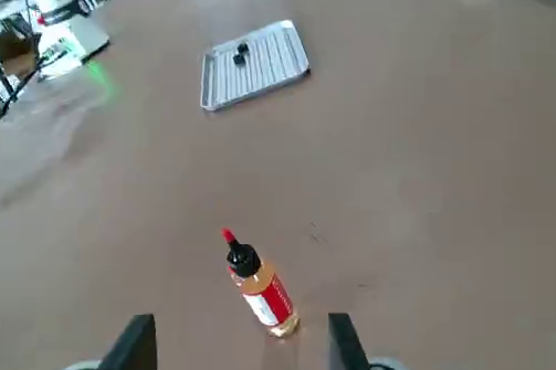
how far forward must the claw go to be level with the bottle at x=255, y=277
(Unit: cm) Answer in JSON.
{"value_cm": 17.0}
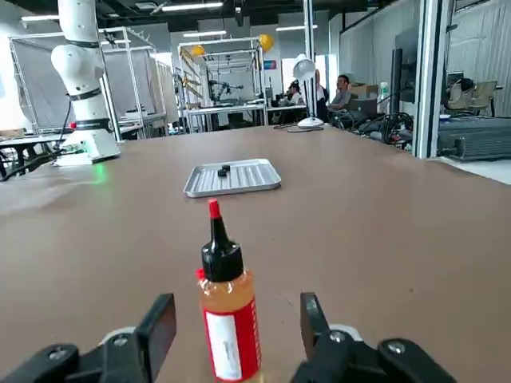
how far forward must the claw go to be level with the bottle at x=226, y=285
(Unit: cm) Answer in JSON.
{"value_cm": 1.0}
